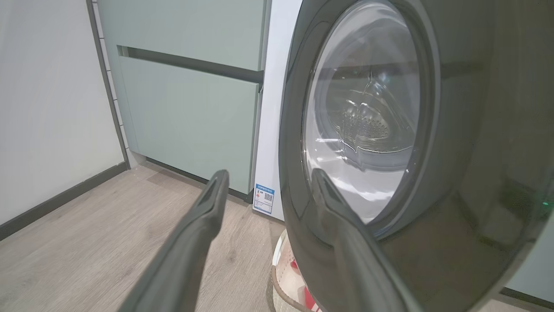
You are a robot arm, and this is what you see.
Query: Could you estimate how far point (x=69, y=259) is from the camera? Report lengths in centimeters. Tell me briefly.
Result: The camera sees point (x=69, y=259) at a depth of 57.2 centimeters.
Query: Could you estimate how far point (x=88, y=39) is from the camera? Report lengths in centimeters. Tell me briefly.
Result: The camera sees point (x=88, y=39) at a depth of 65.1 centimeters.
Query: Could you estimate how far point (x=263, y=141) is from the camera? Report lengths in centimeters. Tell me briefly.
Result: The camera sees point (x=263, y=141) at a depth of 62.0 centimeters.
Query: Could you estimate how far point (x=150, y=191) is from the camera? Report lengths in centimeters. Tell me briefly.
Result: The camera sees point (x=150, y=191) at a depth of 85.3 centimeters.
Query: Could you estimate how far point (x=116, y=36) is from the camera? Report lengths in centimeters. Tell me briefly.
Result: The camera sees point (x=116, y=36) at a depth of 65.1 centimeters.
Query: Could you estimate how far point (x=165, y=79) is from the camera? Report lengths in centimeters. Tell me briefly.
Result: The camera sees point (x=165, y=79) at a depth of 65.6 centimeters.
